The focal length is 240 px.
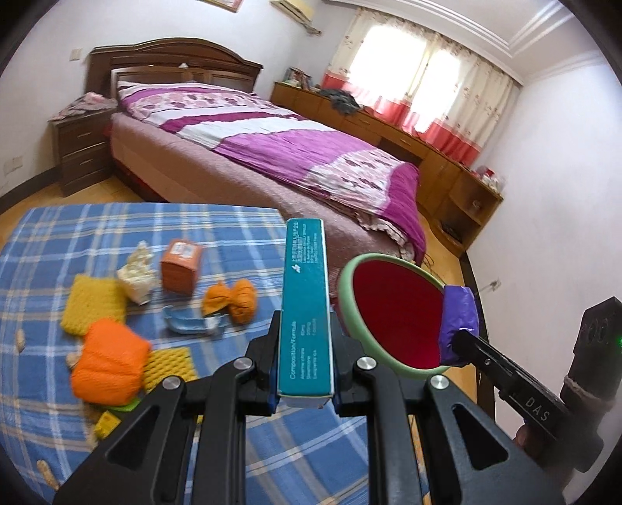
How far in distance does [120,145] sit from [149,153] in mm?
386

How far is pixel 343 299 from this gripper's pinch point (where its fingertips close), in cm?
20.0

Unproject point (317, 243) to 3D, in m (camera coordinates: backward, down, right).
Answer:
(-0.116, -0.006, 0.005)

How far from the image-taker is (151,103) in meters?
1.082

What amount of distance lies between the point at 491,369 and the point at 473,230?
2.516 m

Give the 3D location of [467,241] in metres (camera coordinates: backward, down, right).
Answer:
(-2.077, -0.166, 1.655)

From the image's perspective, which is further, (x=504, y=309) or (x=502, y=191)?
(x=502, y=191)

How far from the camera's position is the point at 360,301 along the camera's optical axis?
19.59 inches

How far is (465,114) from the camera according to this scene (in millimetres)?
2233

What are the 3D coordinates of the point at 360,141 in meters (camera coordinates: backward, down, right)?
(-1.968, -1.059, 0.475)

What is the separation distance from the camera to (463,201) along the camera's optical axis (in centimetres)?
217.5

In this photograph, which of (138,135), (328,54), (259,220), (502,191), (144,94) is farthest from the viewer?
(328,54)

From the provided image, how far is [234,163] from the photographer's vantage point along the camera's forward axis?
0.850m

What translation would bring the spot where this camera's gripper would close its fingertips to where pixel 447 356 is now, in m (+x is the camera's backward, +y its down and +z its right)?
(-0.029, 0.046, 0.115)

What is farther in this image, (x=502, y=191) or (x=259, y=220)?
(x=502, y=191)

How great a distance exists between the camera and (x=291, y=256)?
111mm

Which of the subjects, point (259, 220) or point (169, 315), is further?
point (259, 220)

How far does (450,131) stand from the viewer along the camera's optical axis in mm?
2450

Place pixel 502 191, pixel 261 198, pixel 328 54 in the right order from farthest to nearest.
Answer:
pixel 328 54 → pixel 502 191 → pixel 261 198

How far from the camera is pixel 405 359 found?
460 millimetres

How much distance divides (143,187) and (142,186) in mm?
11

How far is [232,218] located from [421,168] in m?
2.830

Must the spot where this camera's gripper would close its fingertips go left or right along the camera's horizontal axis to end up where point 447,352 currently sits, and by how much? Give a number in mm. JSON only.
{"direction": "right", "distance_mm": 115}

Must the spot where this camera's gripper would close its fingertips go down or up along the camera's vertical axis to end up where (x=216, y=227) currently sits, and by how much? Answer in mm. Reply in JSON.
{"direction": "up", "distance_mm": 86}

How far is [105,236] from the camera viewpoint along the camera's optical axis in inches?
10.55

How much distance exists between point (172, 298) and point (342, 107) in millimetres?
3111
